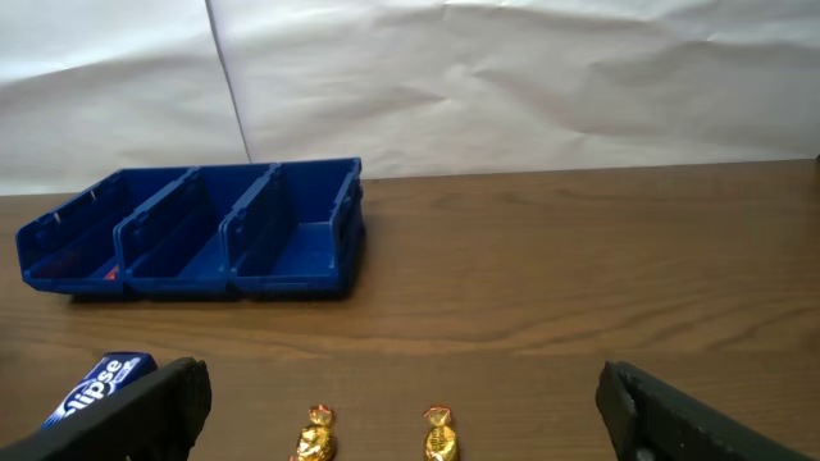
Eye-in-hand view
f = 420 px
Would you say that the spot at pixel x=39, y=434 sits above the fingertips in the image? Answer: no
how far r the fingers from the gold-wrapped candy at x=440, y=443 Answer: 6.9 in
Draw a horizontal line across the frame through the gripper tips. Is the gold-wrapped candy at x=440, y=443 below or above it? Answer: below
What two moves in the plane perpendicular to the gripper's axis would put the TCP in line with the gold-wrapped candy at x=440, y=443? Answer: right by 0.7 in / down by 6.0 in
